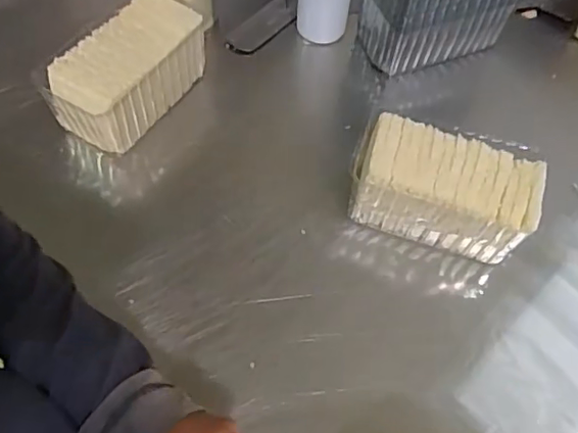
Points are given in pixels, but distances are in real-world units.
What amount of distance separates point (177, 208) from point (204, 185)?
4.8cm

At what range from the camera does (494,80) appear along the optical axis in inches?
33.57

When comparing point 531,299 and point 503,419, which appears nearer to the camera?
point 503,419

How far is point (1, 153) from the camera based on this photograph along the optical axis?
730mm

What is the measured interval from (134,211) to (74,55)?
0.652 feet

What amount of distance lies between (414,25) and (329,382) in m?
0.46

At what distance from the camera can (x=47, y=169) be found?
28.73 inches

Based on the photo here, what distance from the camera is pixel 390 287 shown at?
2.184 ft

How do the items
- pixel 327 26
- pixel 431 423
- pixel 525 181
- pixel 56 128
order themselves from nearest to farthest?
pixel 431 423, pixel 525 181, pixel 56 128, pixel 327 26

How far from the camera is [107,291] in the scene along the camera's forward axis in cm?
62.5

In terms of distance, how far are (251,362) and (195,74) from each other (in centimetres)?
40.4

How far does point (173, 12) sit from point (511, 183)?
46.1 centimetres

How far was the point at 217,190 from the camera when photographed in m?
0.72

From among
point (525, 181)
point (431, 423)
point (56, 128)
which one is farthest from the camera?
point (56, 128)

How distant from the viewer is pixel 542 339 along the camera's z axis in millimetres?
622

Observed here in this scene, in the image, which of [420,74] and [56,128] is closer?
[56,128]

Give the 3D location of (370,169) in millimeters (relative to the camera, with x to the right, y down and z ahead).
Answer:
(88, -51, 623)

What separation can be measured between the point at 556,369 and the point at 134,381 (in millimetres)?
449

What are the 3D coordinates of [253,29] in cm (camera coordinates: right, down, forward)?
(-5.3, -27.8, 85.6)

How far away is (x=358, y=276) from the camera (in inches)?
26.30

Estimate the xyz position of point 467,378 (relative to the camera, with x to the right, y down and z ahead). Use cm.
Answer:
(18.9, 17.2, 60.2)

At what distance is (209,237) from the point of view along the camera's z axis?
0.69m

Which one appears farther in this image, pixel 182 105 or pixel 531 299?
pixel 182 105
